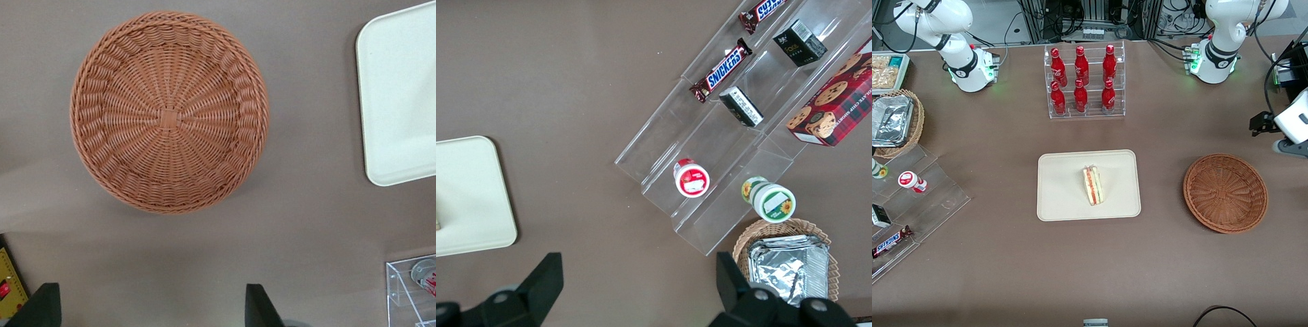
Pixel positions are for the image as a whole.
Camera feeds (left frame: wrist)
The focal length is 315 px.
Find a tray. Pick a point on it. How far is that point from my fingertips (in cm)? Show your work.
Where the fingertips would meet: pixel (155, 288), depth ~ 16.3 cm
Tray: pixel (399, 102), depth ~ 49.2 cm
Ahead = object depth - fingertip depth = 49.2 - 16.3 = 32.9 cm
Right of the fingertips ~ 36.1 cm
Down from the fingertips ~ -18.8 cm
Distance = sqrt(ahead**2 + right**2 + down**2) = sqrt(32.9**2 + 36.1**2 + (-18.8)**2) = 52.3 cm
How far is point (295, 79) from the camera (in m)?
0.49
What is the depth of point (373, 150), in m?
0.52
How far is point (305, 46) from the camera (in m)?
0.47
